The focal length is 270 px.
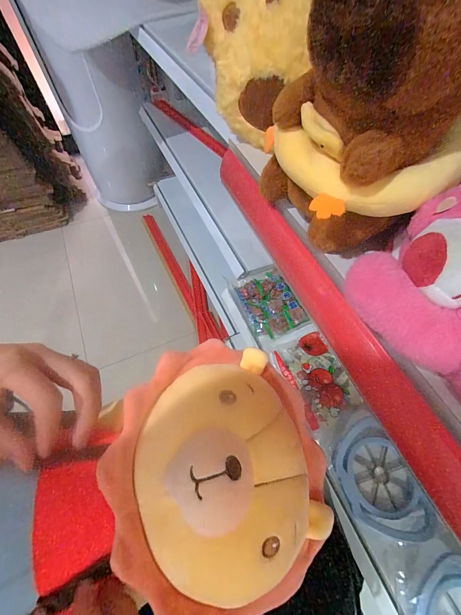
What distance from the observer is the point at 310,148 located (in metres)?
0.221

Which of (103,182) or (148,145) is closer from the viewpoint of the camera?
(148,145)

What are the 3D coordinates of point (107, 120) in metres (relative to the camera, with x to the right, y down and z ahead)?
(-0.461, -0.699, 1.029)

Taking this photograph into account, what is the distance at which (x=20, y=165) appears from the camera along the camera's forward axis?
104.4 cm

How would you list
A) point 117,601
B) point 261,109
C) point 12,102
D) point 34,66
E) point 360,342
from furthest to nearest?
point 34,66 > point 12,102 > point 261,109 > point 360,342 > point 117,601

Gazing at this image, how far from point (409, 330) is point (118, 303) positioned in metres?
1.407

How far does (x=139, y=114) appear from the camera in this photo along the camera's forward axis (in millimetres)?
964

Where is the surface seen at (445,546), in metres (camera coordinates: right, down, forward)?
(0.310, 0.345, 0.397)

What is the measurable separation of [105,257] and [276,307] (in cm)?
112.5

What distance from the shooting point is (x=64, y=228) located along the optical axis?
1309 mm

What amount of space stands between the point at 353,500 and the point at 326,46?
1.800 feet

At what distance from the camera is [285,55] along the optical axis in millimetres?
273

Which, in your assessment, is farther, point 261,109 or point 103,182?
point 103,182

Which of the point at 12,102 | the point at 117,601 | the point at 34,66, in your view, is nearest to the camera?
the point at 117,601

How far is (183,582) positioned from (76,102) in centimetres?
133.4

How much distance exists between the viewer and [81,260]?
135.2 cm

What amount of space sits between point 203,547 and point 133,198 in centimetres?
140.7

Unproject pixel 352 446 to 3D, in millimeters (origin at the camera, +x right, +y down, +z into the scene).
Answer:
(210, 238, 472)

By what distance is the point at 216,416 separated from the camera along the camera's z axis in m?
0.183

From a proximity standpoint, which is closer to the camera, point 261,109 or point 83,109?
point 261,109

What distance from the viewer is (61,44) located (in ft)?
2.773

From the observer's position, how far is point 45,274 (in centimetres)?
129.5

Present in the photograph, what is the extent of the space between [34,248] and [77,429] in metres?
1.382
